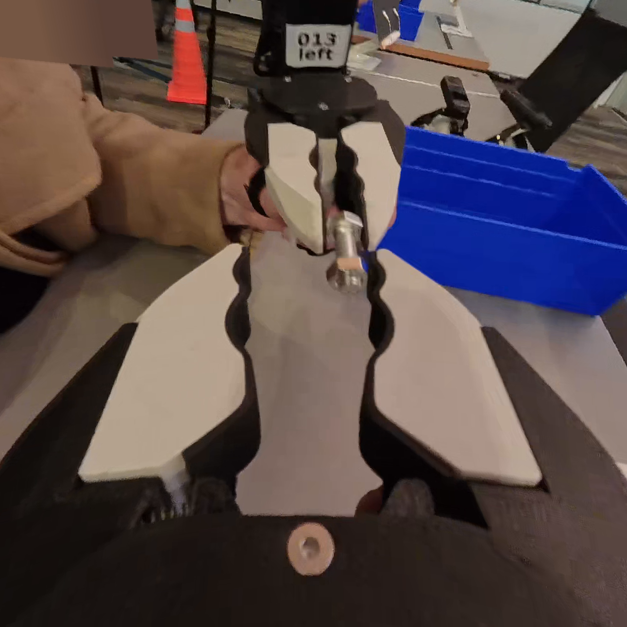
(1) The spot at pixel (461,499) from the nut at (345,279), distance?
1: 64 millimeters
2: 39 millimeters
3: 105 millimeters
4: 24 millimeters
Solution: 3
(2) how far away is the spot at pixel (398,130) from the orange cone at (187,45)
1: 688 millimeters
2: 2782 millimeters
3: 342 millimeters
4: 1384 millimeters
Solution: 2
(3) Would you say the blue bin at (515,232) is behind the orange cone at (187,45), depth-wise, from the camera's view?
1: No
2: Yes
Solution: 1
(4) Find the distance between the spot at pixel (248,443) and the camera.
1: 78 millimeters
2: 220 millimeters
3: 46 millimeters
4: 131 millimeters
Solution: 1
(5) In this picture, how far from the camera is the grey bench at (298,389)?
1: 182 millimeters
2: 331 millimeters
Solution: 2
